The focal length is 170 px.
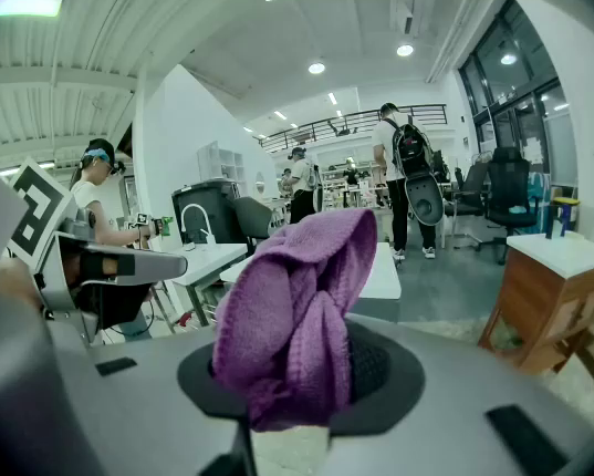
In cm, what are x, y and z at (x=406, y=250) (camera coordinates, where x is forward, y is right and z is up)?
(167.0, 123.5, -15.5)

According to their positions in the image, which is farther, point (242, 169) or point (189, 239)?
point (242, 169)

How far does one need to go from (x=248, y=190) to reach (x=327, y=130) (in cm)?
421.8

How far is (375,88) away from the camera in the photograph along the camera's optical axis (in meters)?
4.156

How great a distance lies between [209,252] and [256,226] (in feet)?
1.803

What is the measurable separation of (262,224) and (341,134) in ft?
17.450

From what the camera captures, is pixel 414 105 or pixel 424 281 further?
pixel 414 105

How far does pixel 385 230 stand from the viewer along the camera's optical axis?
6.667ft

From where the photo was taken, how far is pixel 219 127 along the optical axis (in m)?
2.572

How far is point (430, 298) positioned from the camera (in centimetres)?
91.5

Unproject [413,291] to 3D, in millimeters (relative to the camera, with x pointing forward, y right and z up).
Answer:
(1030, 837, -399)

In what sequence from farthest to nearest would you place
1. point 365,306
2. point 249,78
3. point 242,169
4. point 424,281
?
1. point 249,78
2. point 242,169
3. point 424,281
4. point 365,306

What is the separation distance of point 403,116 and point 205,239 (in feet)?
6.902

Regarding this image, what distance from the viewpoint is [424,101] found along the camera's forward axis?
3654mm

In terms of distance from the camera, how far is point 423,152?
104.3 centimetres

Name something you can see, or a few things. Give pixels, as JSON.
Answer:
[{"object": "cloth", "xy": [291, 306]}]

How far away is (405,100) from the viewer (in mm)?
3912

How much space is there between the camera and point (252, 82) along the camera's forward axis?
14.561ft
